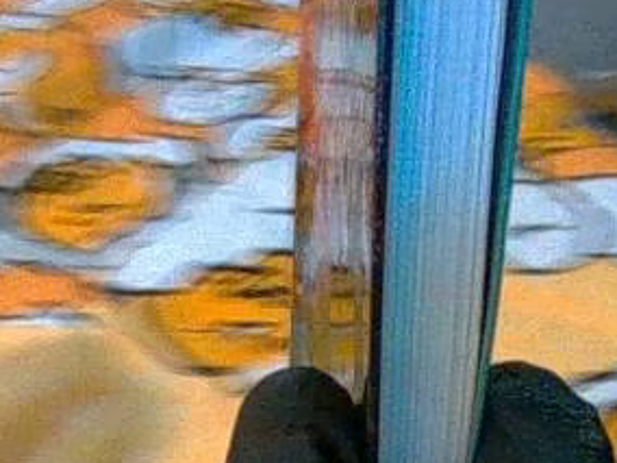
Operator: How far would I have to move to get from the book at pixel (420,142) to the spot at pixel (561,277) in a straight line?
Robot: Estimated: 39.7 cm.
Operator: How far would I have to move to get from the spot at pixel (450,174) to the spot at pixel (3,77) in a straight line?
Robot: Estimated: 83.7 cm.
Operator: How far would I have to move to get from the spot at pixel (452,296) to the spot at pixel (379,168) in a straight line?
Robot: Estimated: 1.2 cm.
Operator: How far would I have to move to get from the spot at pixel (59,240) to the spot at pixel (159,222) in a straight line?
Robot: Estimated: 6.0 cm.
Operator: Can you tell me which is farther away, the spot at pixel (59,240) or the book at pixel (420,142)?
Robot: The spot at pixel (59,240) is deeper.
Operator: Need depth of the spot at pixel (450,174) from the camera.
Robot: Maybe 6.9 cm.
